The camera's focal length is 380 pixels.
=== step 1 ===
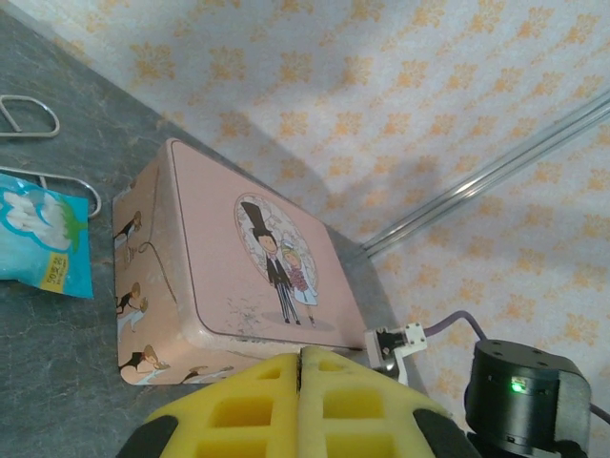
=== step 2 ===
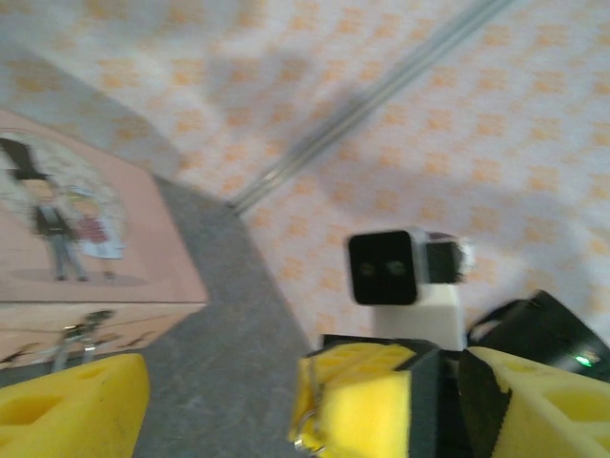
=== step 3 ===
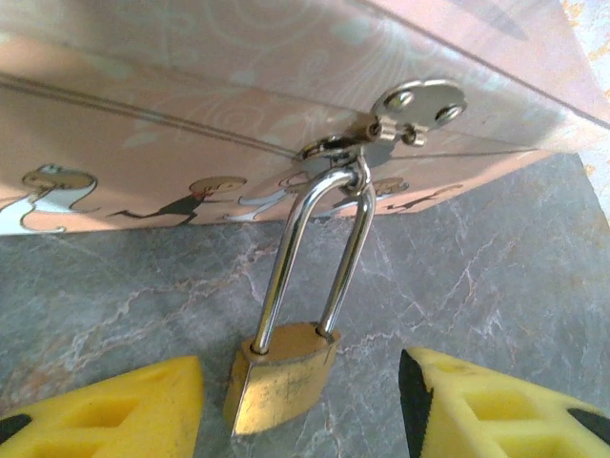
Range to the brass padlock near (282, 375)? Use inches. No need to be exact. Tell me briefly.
Approximately 4 inches.

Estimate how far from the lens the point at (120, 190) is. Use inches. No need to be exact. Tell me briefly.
3 inches from the camera.

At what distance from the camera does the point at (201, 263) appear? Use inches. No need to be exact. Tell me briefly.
It's 4 inches away.

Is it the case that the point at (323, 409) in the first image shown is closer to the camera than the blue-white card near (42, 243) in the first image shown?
Yes

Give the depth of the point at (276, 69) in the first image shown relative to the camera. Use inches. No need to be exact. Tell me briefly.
The camera is 21 inches from the point at (276, 69) in the first image shown.

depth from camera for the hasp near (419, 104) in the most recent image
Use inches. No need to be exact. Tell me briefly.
Looks like 3 inches.

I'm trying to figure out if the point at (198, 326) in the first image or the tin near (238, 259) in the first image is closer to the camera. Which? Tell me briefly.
The point at (198, 326) in the first image.

